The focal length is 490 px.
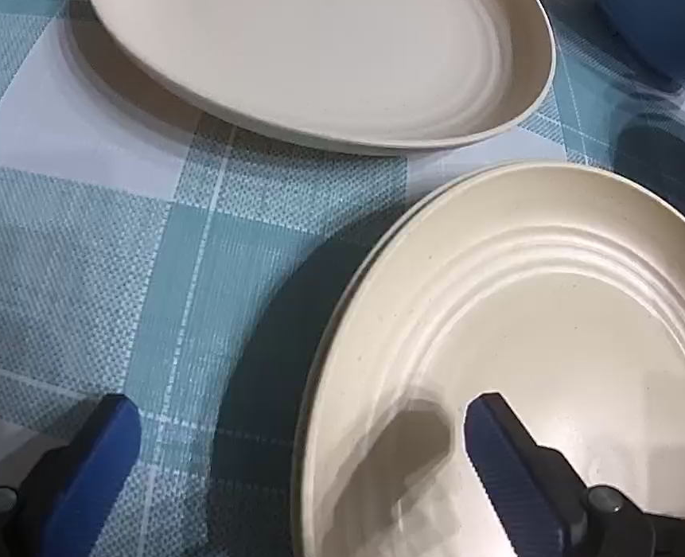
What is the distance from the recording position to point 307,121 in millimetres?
157

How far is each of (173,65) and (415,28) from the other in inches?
4.10

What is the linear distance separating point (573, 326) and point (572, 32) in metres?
0.19

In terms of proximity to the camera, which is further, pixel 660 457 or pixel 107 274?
pixel 660 457

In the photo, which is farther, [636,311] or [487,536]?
[636,311]

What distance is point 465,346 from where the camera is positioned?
0.14m

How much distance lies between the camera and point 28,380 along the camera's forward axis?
0.360 ft

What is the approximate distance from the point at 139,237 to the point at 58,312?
32 mm

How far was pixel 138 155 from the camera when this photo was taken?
0.14 meters

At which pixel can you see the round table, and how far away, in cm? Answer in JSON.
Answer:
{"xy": [5, 248], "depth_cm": 11.8}

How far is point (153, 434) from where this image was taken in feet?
0.38

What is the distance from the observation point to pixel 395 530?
0.11 m

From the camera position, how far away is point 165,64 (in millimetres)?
150

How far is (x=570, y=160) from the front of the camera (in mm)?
193

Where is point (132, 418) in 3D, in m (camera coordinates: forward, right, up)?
(0.105, -0.049, -0.034)

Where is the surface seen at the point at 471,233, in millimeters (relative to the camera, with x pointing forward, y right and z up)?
(141, 38, 13)

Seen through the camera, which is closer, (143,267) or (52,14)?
(143,267)

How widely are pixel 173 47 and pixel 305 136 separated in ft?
0.23
